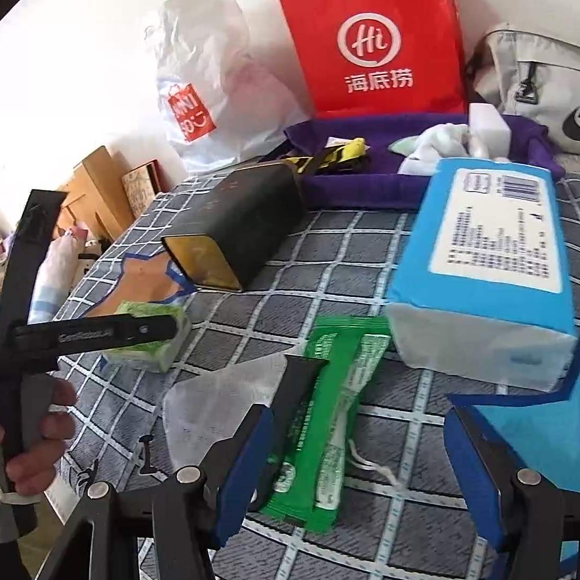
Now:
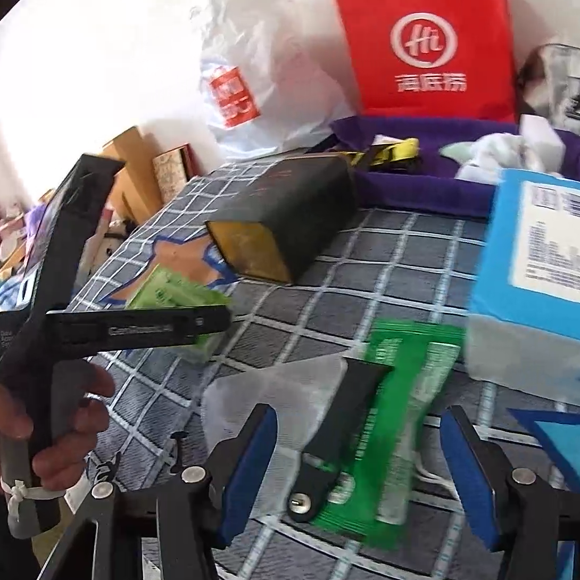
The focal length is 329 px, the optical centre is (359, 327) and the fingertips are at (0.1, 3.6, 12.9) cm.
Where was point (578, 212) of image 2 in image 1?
[511, 193]
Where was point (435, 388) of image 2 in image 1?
[366, 377]
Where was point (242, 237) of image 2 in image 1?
[198, 249]
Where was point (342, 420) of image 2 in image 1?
[284, 414]
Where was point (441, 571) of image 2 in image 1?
[384, 556]
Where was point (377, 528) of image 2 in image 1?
[315, 514]
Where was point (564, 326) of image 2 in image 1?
[486, 308]
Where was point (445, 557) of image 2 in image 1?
[386, 543]
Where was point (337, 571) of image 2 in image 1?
[286, 557]
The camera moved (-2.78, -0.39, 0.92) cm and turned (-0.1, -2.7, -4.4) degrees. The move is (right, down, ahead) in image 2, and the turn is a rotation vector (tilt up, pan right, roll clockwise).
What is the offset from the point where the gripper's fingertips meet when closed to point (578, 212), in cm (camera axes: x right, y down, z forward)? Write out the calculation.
In image 1: (511, 193)
Lens distortion: too large to triangulate
Depth ≈ 16.4 cm
Right of the camera ≈ 13.8 cm
Down from the camera ≈ -7.2 cm
From the fingertips = (right, down, depth) - fingertips = (13.8, -7.2, 16.4) - (0.1, 3.6, 12.9) = (13.7, -10.8, 3.5) cm
Between the fingers? no
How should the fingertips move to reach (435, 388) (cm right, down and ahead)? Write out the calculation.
In image 1: (366, 377)
Lens distortion: small
Without the rotation = (366, 377) rotated by (0.1, 2.7, 4.4) degrees = (378, 377)
Shift in x = 378 - 435 = -57 px
Pixels from centre = 378 - 359 = 19 px
Depth = (focal length × move right - pixels from centre × move ahead) / shift = (329 × (-2.78) - 19 × 0.92) / (-57) = (-914.62 - 17.48) / (-57) = -932.1 / (-57) = 16.4 cm
Right of the camera = (x - centre x) × depth / focal length = (435 - 359) × 16.4 / 329 = 3.8 cm
Down from the camera = (y - centre y) × depth / focal length = (388 - 327) × 16.4 / 329 = 3.0 cm
From the fingertips = (right, down, depth) - fingertips = (3.8, 3.0, 16.4) - (0.1, 3.6, 12.9) = (3.7, -0.6, 3.5) cm
Between the fingers? no
